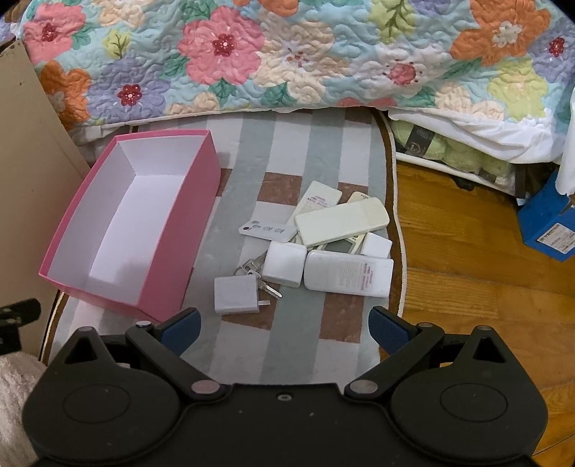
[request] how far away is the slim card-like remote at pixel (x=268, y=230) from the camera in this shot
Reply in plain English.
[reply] The slim card-like remote at pixel (x=268, y=230) sits about 387 millimeters away.
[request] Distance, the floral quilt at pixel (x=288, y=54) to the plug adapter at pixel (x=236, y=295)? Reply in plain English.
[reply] About 363 millimeters apart.
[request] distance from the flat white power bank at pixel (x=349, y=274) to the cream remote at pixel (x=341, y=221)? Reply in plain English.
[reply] It's about 79 millimeters.
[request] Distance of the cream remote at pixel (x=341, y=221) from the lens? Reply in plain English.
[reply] Its depth is about 380 millimeters.
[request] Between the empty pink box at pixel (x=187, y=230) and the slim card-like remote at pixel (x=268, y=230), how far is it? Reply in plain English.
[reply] Looks like 115 millimeters.
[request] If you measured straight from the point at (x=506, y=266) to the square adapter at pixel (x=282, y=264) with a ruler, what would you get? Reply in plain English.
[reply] 421 millimeters
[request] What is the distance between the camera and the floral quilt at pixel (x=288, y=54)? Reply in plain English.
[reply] The depth is 332 millimeters.
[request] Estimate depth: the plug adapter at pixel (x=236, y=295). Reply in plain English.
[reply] Roughly 335 millimeters.
